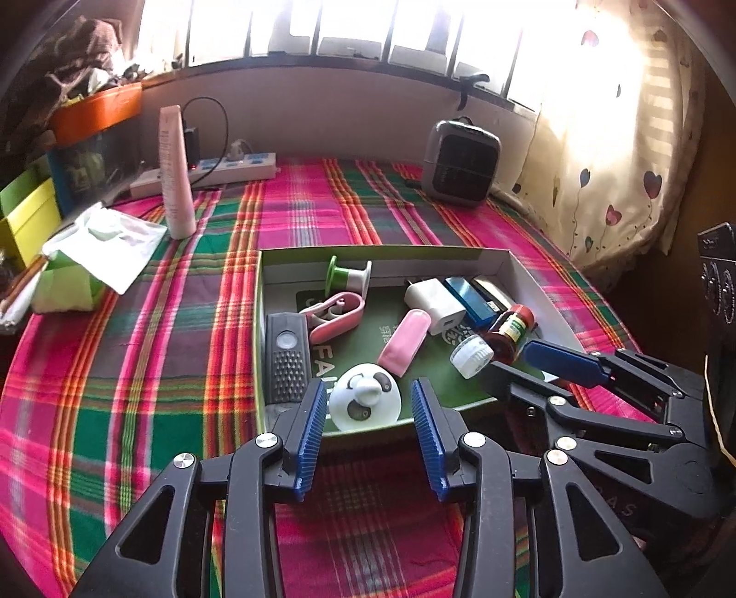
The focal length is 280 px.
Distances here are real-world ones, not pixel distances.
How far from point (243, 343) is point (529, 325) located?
0.218m

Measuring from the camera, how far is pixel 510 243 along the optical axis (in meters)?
0.365

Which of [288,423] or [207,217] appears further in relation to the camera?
[207,217]

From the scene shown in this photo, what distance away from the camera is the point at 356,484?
133 mm

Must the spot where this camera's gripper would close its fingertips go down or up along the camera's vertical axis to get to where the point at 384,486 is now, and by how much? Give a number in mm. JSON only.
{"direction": "down", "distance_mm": 60}

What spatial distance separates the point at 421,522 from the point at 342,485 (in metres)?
0.049

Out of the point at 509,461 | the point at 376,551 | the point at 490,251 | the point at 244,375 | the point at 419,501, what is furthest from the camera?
the point at 490,251

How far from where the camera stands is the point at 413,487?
13.5 centimetres

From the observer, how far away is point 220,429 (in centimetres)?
13.9

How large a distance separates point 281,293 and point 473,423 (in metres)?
0.172

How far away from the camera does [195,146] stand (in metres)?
0.336

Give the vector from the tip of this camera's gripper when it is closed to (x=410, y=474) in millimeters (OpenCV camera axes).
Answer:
(25, 57, 10)

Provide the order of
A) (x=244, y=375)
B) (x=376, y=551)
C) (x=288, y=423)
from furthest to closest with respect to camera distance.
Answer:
(x=244, y=375) > (x=376, y=551) > (x=288, y=423)

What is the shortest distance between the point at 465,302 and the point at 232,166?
385mm

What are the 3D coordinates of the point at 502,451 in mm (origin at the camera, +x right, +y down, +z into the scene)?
(39, 40, 68)

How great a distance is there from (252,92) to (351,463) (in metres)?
0.611

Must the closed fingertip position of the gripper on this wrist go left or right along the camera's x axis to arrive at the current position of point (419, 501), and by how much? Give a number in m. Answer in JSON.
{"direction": "right", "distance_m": 0.029}

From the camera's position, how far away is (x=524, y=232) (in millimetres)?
411

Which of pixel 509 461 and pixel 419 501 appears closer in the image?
pixel 509 461

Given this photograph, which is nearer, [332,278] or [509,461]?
[509,461]

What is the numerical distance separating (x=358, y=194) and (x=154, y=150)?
480mm

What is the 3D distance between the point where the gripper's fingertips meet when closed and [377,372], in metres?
0.029

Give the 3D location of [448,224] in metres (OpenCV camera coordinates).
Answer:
(0.110, -0.120, 0.362)

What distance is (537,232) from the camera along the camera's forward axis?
1.404ft

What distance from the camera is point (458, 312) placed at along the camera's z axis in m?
0.208

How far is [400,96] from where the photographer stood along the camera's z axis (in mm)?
440

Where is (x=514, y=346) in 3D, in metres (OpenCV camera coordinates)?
(0.103, 0.023, 0.180)
